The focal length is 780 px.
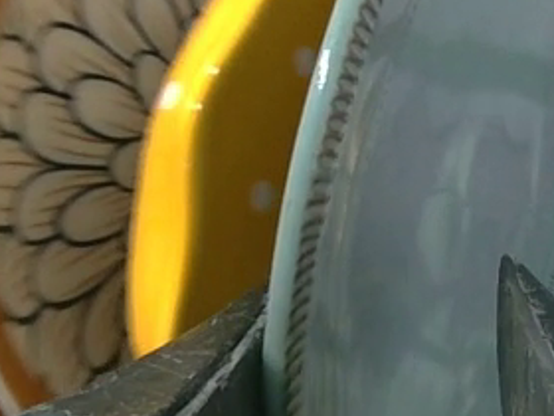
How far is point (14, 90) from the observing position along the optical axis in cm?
18.9

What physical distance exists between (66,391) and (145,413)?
0.12m

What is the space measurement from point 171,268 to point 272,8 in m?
0.06

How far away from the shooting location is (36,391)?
0.18 meters

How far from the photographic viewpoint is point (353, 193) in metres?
0.12

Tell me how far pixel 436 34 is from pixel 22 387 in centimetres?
11.6

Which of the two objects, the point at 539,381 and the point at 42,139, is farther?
the point at 42,139

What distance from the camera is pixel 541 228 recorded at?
0.21m

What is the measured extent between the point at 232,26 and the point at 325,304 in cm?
7.0

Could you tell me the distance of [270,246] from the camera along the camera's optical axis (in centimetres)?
17.9

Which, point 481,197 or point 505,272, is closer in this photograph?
point 505,272

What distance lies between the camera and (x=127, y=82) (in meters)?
0.22

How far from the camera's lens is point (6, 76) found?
0.18 metres

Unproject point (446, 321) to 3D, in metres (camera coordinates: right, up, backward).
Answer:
(0.038, -0.026, -0.174)

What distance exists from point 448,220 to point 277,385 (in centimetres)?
7.1

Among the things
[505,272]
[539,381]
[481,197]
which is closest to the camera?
[539,381]

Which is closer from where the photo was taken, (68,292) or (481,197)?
(481,197)

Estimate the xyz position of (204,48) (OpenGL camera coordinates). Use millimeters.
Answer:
(-14, 32, -163)

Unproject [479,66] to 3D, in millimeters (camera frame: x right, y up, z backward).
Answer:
(44, 31, -165)

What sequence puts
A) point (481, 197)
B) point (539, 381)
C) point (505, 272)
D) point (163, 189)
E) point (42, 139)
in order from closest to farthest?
point (539, 381)
point (505, 272)
point (163, 189)
point (481, 197)
point (42, 139)

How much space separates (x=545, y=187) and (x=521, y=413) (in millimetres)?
117

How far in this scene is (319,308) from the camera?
11.5cm

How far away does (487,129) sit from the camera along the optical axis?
174 mm
